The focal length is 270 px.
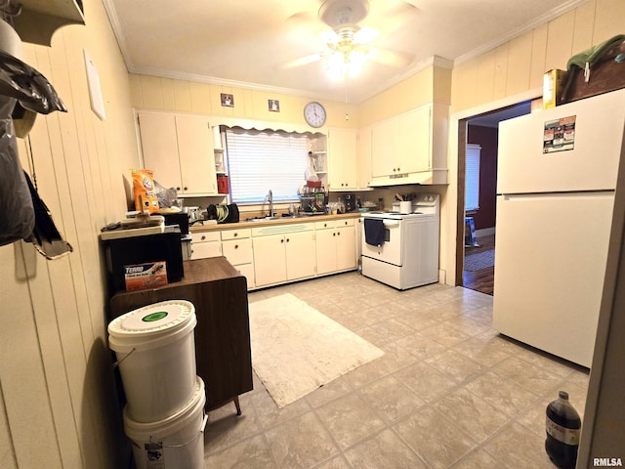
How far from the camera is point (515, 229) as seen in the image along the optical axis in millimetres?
2002

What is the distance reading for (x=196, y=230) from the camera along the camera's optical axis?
2977 millimetres

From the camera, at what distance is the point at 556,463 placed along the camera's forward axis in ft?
3.82

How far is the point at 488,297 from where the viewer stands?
2969 mm

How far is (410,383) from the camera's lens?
1.70m

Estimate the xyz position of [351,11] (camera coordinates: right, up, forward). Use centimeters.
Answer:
(27, 159, 193)

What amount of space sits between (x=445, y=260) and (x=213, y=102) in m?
3.50

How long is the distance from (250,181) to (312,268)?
1522 mm

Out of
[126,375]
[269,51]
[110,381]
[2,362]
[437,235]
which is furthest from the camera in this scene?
[437,235]

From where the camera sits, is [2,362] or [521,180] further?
[521,180]

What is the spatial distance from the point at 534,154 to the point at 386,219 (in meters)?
1.66

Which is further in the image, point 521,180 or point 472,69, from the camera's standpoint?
point 472,69

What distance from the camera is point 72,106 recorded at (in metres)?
1.07

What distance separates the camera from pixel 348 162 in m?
4.25

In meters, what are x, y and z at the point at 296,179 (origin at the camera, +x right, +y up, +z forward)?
(-0.25, 0.85, 4.19)

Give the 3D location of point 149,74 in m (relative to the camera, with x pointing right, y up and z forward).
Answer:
(-1.80, 1.77, 3.01)

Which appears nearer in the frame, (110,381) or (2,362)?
(2,362)

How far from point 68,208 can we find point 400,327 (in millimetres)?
2357

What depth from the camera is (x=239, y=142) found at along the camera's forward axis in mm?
3746

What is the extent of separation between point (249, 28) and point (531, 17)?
2415mm

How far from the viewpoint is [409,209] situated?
11.5 ft

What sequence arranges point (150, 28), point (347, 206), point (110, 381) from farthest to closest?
point (347, 206) > point (150, 28) > point (110, 381)

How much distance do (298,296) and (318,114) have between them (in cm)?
264
